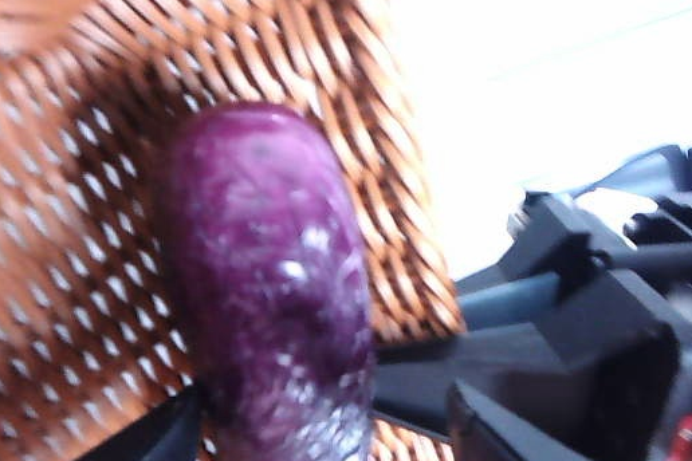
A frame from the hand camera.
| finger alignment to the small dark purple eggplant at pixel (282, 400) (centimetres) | left: 0.7, up: 1.6 |
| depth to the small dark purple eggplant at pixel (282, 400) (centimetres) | 10.4 |
